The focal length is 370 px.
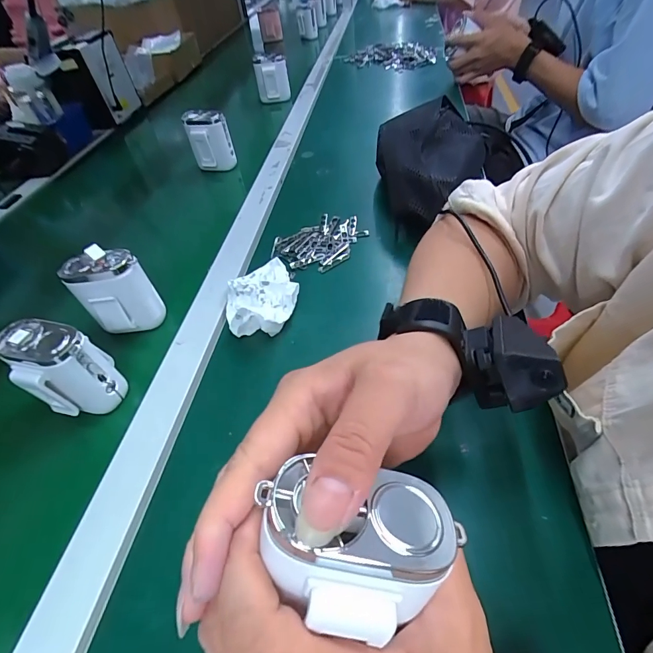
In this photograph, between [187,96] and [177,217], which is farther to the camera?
[187,96]

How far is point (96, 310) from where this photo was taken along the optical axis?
14.16 inches

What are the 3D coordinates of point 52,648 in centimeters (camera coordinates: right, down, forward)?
(-16.2, 19.1, 22.0)

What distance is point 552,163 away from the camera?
0.899 feet

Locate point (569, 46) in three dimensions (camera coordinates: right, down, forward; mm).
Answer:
(456, -527, 698)

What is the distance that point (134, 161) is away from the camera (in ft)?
2.895

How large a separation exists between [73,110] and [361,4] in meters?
1.178

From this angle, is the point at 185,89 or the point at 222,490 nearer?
the point at 222,490

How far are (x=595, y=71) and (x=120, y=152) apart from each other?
3.052 ft

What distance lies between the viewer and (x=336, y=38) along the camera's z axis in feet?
3.604

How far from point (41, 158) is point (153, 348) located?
521mm

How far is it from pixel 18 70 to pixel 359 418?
0.896 m

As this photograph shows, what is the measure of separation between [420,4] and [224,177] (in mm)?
1097

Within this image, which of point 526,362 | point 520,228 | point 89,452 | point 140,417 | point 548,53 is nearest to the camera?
point 526,362

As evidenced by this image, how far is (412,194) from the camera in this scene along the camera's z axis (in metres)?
0.411

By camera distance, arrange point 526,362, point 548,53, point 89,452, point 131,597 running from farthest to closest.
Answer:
point 548,53 > point 89,452 > point 131,597 > point 526,362

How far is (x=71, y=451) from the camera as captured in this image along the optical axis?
0.362 m

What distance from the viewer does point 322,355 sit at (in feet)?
1.237

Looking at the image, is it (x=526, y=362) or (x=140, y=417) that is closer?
(x=526, y=362)

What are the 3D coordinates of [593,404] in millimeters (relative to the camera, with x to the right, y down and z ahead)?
(159, 46, 222)

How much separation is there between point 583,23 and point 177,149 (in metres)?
0.915

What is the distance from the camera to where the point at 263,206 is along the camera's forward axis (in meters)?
0.542

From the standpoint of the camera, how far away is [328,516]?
117 mm
